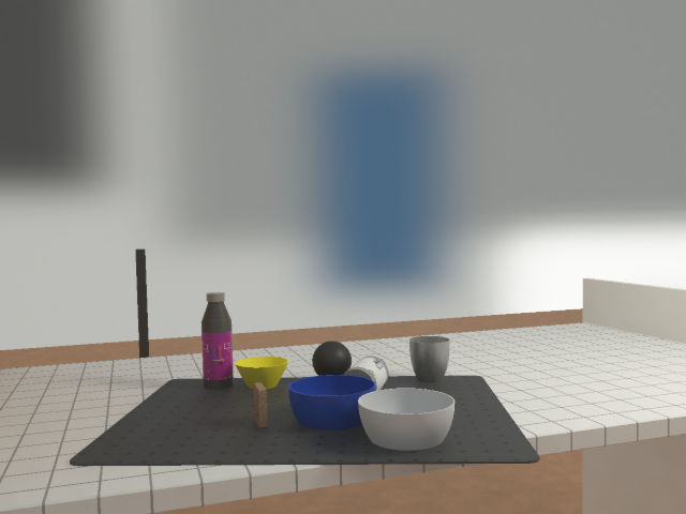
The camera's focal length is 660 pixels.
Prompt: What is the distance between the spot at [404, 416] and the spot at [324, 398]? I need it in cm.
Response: approx. 12.6 centimetres

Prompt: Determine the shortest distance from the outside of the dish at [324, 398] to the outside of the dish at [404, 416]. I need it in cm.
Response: approx. 0.7 centimetres

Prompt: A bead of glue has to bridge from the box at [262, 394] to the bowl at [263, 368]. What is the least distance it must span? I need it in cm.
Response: approx. 14.4 centimetres

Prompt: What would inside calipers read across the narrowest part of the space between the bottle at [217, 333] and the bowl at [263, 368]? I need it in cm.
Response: approx. 0.6 centimetres

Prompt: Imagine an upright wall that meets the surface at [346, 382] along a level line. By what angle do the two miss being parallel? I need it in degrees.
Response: approx. 3°

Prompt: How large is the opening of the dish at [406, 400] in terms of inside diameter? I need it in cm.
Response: approx. 11.5 centimetres

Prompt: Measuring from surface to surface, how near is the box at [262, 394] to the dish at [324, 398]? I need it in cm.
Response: approx. 3.2 centimetres

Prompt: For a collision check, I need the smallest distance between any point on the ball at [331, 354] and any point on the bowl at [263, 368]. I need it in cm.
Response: approx. 4.1 centimetres

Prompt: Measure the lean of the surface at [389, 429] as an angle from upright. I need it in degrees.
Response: approx. 14°

